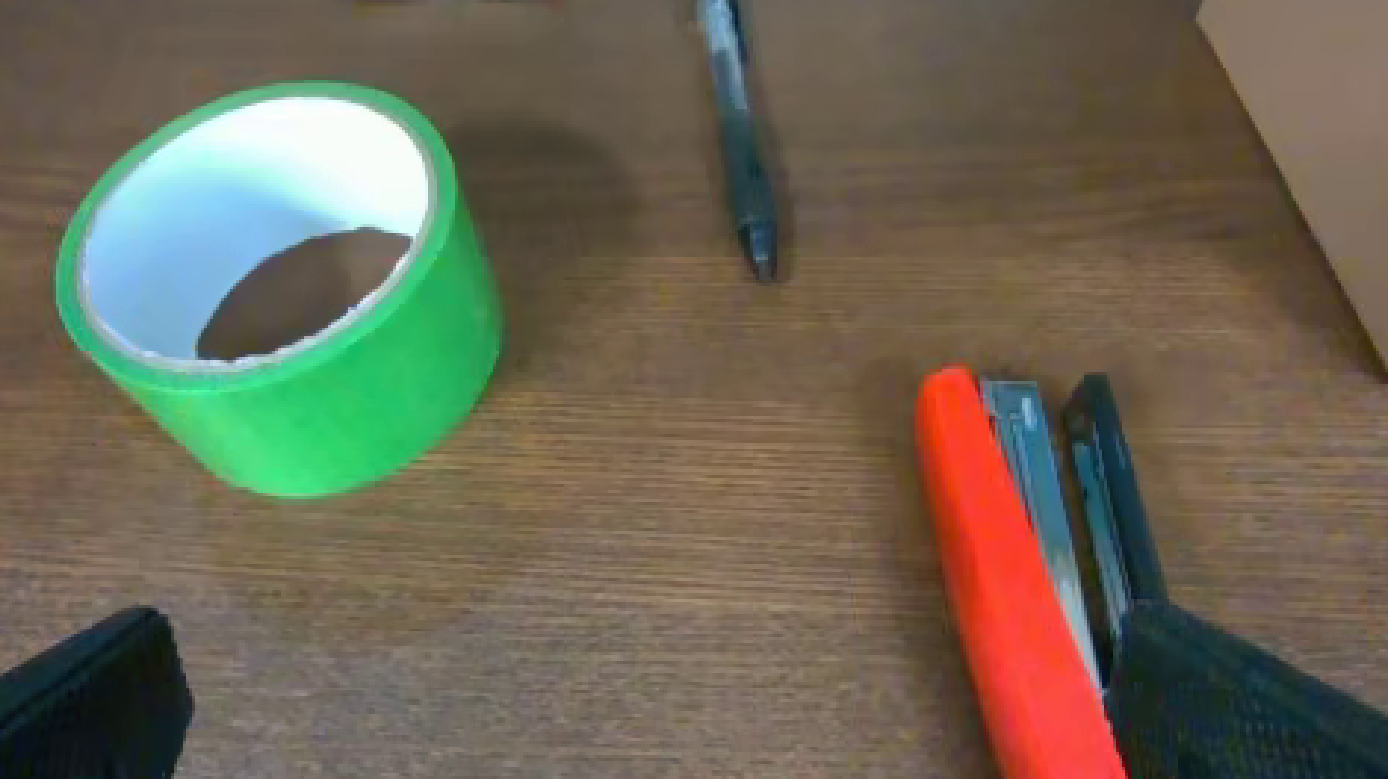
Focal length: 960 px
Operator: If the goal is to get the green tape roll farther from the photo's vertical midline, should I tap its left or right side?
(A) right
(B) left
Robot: (A) right
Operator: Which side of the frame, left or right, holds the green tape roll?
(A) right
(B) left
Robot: (B) left
